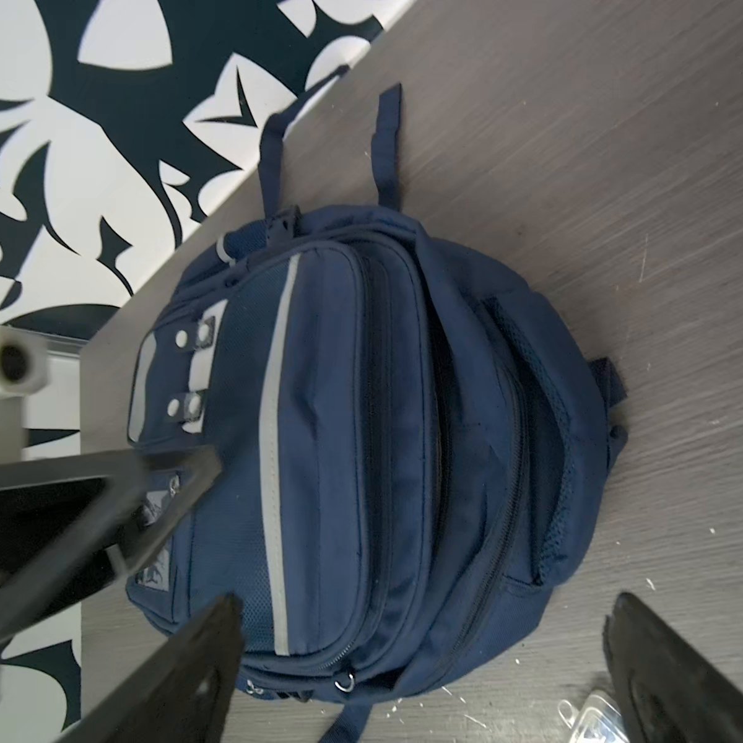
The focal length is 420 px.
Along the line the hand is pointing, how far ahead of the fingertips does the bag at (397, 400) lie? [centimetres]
That'd be 12.4 cm.
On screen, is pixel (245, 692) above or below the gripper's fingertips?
In the image, pixel (245, 692) is below the gripper's fingertips.
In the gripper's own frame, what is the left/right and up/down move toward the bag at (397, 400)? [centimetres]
It's 1.4 cm left and 2.1 cm down in the gripper's frame.
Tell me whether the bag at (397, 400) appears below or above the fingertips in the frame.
In the frame, the bag at (397, 400) is above the fingertips.
